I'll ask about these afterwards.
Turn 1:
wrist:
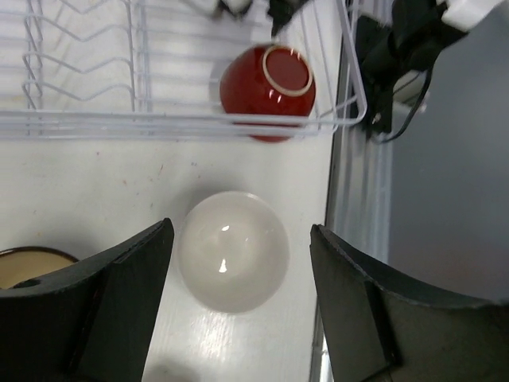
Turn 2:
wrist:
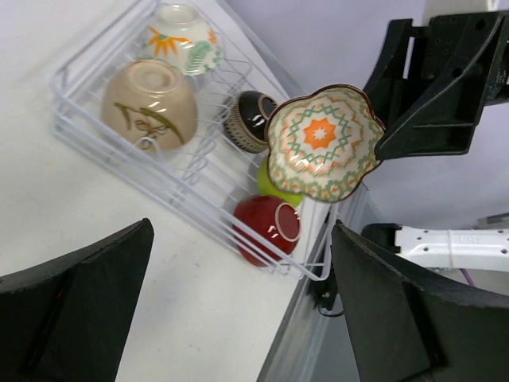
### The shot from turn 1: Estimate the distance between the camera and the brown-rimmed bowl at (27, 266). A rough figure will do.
26 cm

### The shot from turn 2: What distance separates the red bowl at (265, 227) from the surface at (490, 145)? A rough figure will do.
55 cm

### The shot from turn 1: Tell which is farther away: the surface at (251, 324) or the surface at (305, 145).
the surface at (305, 145)

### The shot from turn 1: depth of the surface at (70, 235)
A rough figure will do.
31 cm

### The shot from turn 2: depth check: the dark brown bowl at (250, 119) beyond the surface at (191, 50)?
yep

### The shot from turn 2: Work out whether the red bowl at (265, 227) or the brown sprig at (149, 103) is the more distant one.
the red bowl

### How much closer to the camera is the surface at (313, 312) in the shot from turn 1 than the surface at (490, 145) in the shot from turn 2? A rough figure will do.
27 cm

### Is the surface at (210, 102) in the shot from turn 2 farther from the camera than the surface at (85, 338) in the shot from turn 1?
yep

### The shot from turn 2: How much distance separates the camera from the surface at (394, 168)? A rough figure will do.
78 cm

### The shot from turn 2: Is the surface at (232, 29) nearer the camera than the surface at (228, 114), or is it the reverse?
the surface at (228, 114)

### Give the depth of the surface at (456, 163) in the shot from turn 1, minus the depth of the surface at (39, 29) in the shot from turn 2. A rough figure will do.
13 cm

